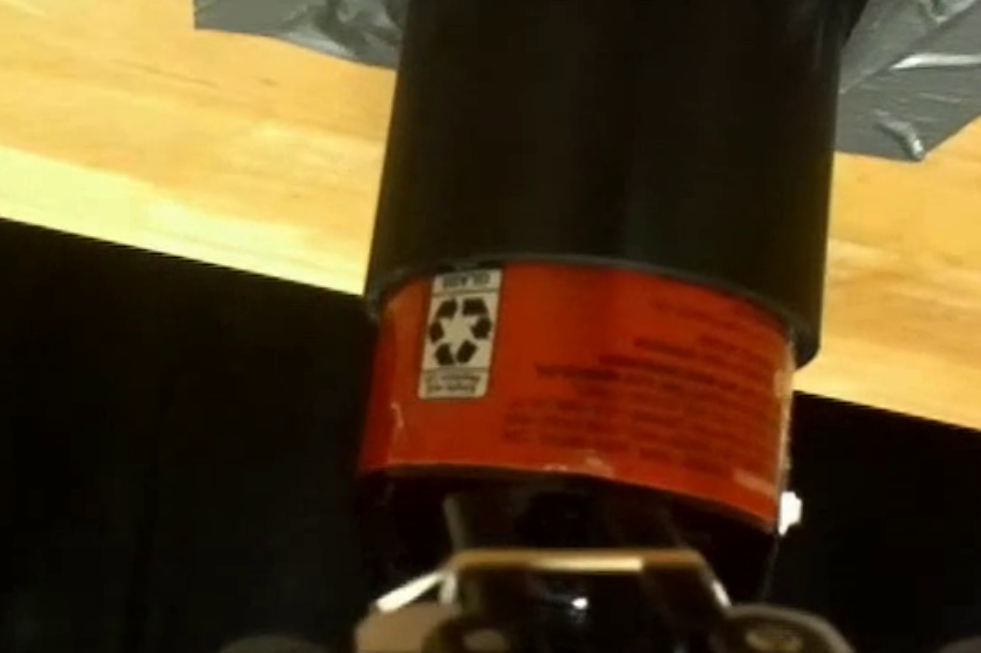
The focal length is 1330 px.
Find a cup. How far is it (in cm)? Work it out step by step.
Pixel: (586, 379)
Endpoints: (365, 416), (786, 436)
Apparent size = sqrt((786 - 365)**2 + (436 - 416)**2) = 421 px
Real size ~ 6.7 cm
Depth = focal length * real size / apparent size = 1330 * 6.7 / 421 = 21.2 cm
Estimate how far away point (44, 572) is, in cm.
63.2
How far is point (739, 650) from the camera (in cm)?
12.7
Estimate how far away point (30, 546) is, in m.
0.63
